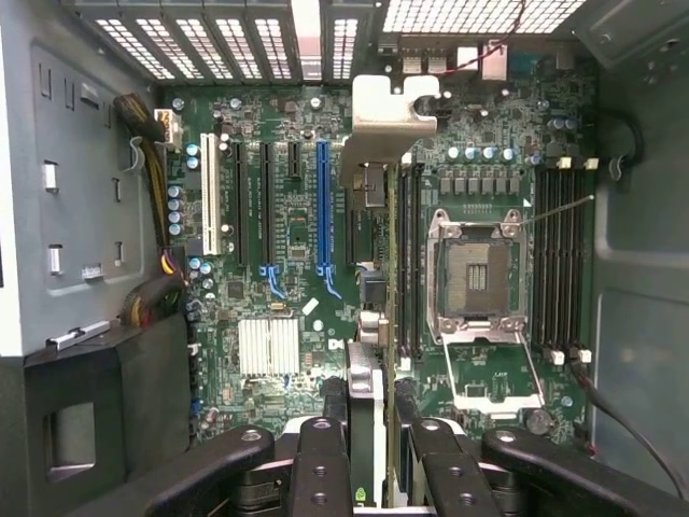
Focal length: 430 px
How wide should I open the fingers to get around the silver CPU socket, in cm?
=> about 7.6 centimeters
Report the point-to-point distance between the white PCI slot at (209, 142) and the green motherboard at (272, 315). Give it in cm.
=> about 13.2 centimeters
